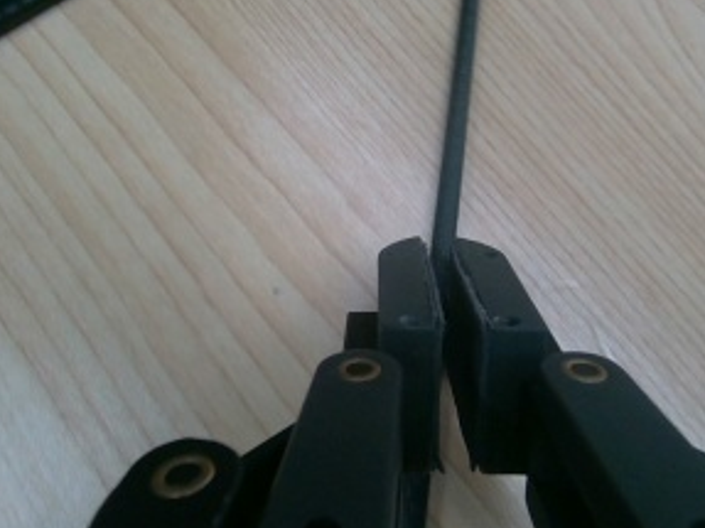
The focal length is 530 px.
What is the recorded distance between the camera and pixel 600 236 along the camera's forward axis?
114 millimetres

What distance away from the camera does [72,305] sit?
11.7cm

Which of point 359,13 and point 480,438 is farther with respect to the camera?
point 359,13

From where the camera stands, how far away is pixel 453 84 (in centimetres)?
12.8

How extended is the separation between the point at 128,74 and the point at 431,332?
10.6cm

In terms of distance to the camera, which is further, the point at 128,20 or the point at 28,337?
the point at 128,20

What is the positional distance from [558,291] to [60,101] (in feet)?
0.410

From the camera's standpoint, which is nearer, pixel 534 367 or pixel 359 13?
pixel 534 367

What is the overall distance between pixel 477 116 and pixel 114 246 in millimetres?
88

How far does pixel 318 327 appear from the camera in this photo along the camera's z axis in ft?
0.368

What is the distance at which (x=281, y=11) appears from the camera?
13.8 cm

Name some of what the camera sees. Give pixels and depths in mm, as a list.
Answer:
- thin black rod (458, 119): 125 mm

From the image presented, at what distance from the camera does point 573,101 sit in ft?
0.410

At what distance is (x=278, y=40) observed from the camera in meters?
0.135

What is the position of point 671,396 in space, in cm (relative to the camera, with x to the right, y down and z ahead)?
(6.4, 2.7, 10.3)

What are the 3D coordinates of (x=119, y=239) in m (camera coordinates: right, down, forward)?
(-0.051, -0.005, 0.121)

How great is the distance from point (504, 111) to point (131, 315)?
96 millimetres

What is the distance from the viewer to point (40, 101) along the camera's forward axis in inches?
5.24
